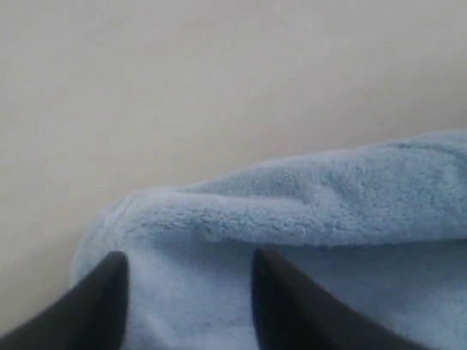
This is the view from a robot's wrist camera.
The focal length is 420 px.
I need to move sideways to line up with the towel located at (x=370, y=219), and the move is 67 millimetres to the right.
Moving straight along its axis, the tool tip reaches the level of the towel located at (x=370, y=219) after 48 millimetres.
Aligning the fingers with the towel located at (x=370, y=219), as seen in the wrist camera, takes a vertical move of 3 millimetres up.
